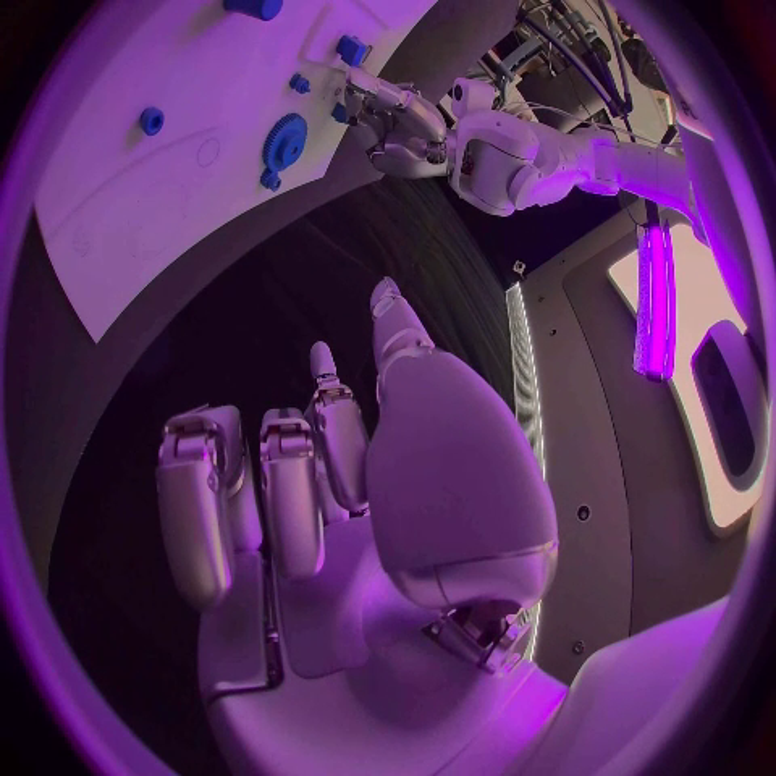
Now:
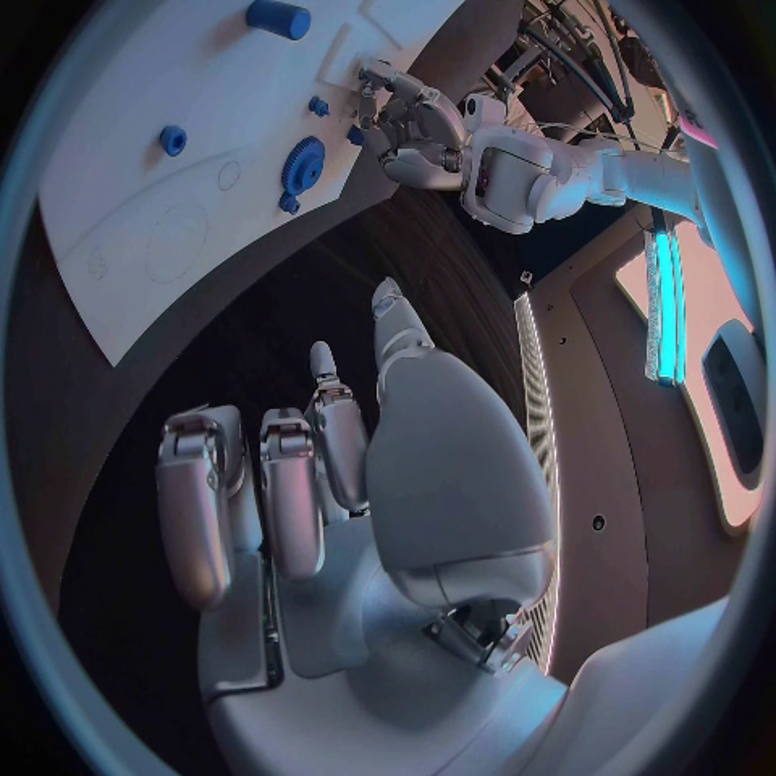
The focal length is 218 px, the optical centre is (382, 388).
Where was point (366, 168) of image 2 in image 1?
[352, 148]
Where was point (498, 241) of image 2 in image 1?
[491, 229]
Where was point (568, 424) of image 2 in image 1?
[556, 415]
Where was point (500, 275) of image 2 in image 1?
[492, 263]
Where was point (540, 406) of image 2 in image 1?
[529, 397]
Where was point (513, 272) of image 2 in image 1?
[505, 261]
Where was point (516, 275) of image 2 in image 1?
[509, 265]
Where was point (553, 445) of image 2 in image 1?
[541, 434]
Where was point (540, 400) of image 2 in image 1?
[529, 390]
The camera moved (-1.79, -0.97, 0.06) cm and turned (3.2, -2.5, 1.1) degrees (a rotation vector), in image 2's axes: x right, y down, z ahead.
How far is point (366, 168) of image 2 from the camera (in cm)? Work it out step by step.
Match in image 1: (352, 148)
Lens distortion: too large to triangulate
Depth by eye ≈ 36.2 cm
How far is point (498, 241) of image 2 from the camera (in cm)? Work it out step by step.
Match in image 1: (491, 229)
Lens distortion: too large to triangulate
Depth by eye ≈ 225.3 cm
